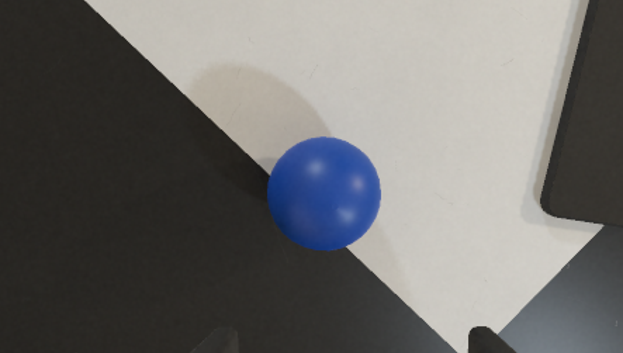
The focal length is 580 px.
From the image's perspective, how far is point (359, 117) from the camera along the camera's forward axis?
313mm

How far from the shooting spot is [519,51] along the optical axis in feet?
1.047

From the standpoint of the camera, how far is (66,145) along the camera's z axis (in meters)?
0.295

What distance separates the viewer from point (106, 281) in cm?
31.0

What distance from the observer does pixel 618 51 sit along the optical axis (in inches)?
12.55

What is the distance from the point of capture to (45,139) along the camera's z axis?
0.963ft

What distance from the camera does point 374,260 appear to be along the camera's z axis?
329 millimetres

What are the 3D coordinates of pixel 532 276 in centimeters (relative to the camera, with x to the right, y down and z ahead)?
(13.7, 6.2, 34.6)

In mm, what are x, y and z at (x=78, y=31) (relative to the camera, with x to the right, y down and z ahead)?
(-111, -69, 287)

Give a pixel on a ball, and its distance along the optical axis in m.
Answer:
(324, 193), 0.260 m

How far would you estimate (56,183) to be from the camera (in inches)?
11.73
